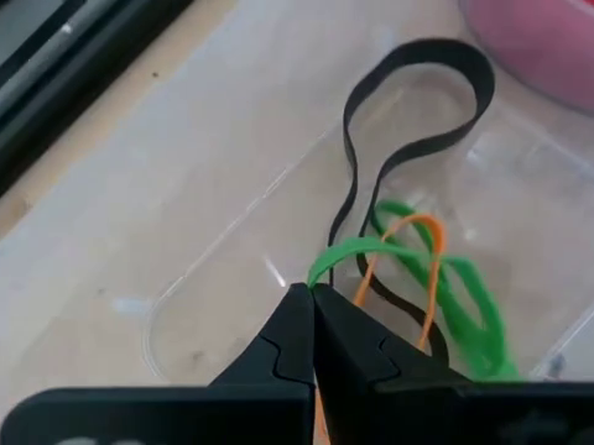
Tell me if the point at [4, 101] is nearer to the camera than 70 millimetres.

No.

What distance separates the point at [209, 409] from the point at [364, 194]? A rough figure will do. Write numbers in words.

One hundred forty-two millimetres.

What's the depth to the point at [457, 293]? A rough figure will do. Write numbers in words.

One hundred fifty-four millimetres.

What's the length of the vector from the point at [467, 312] to the point at [15, 124]? A rough figure will do. Write numbers in words.

Two hundred twelve millimetres.

What's the camera's distance to the point at [364, 194]? A rough figure will do. Write numbers in words.

One hundred sixty-nine millimetres.

Could you estimate how much farther the point at [467, 312] is from the camera than the point at [209, 409]? A rough figure will do. Write numbers in words.

One hundred seventeen millimetres.

what's the real distance the point at [333, 50] to the point at [457, 293]
A rough figure will do. Write numbers in words.

One hundred twenty millimetres.

